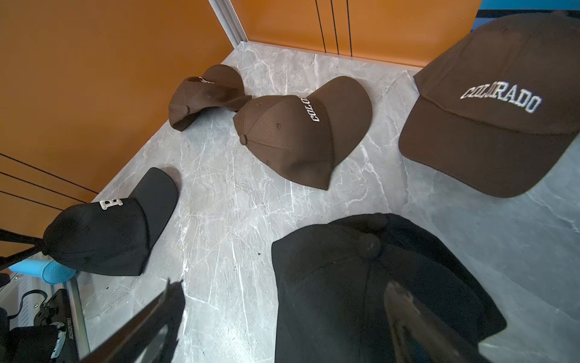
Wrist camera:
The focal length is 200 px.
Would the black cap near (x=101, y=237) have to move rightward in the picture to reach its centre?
Yes

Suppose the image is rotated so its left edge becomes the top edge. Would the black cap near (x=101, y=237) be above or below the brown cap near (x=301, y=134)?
Above

